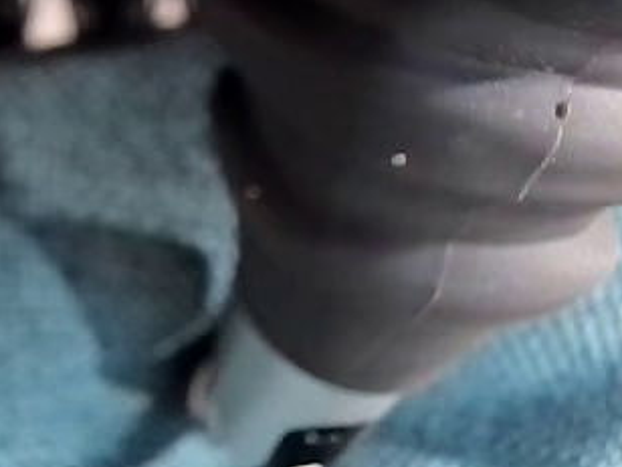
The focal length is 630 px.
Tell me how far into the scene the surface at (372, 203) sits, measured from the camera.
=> 7.1 centimetres
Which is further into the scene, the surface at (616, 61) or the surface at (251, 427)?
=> the surface at (251, 427)
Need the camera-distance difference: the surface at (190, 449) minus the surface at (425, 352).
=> 2.6 centimetres
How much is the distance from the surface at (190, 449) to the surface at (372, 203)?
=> 5.6 centimetres
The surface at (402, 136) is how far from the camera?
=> 6.9 centimetres
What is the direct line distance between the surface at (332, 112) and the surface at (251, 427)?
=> 4.9 centimetres
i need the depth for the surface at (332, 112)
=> 7.0 centimetres
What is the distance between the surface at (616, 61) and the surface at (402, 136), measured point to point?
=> 2.1 centimetres
